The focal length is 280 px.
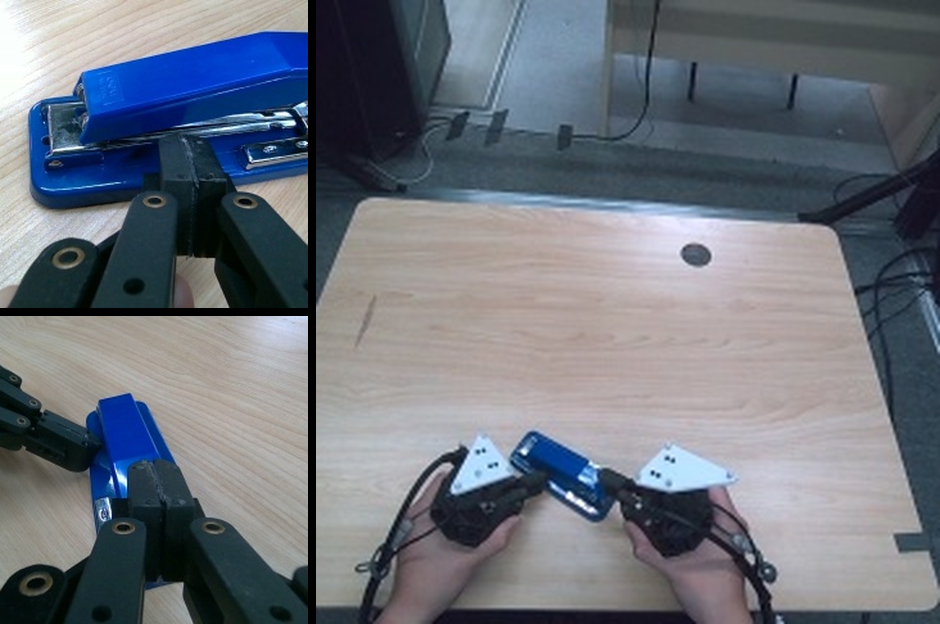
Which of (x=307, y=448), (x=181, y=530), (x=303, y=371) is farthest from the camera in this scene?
(x=303, y=371)

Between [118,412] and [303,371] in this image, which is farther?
[303,371]

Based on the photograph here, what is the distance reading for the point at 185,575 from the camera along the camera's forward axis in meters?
0.08

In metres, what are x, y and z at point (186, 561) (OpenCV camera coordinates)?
(0.009, 0.025, 0.076)

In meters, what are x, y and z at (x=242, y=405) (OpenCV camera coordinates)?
(0.068, -0.050, 0.223)

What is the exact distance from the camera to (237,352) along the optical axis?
0.27 m

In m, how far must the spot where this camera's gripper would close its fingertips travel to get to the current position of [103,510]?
0.05

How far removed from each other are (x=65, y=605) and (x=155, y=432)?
0.490ft

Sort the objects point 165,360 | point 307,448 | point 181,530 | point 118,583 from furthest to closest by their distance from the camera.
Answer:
point 165,360 > point 307,448 > point 181,530 > point 118,583

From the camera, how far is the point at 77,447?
0.16 metres

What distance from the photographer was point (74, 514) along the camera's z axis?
0.17 metres

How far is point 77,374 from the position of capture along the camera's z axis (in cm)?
26.4

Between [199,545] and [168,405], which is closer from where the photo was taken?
[199,545]

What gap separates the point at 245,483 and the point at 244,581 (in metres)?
0.13

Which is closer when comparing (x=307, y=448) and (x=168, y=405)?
(x=307, y=448)

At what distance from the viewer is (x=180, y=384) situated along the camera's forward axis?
0.24 meters

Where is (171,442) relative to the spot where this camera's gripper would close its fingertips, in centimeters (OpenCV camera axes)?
(1.3, -2.6, 9.0)

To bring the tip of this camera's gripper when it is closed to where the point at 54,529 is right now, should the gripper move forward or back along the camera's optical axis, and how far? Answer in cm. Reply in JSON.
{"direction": "forward", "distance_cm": 5.1}

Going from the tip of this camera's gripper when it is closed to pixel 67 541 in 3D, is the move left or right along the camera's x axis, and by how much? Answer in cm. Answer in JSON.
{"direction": "left", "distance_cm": 4.9}

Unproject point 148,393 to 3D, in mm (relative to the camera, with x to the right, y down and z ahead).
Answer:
(-5, -65, 239)

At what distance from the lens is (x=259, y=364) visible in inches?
10.06

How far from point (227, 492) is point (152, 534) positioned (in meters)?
0.11

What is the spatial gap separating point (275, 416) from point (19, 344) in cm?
28.4

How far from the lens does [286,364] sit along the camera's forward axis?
0.25 meters

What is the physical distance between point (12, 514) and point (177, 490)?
5.26 inches

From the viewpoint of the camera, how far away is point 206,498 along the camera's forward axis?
0.17 meters

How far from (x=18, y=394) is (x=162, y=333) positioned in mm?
200
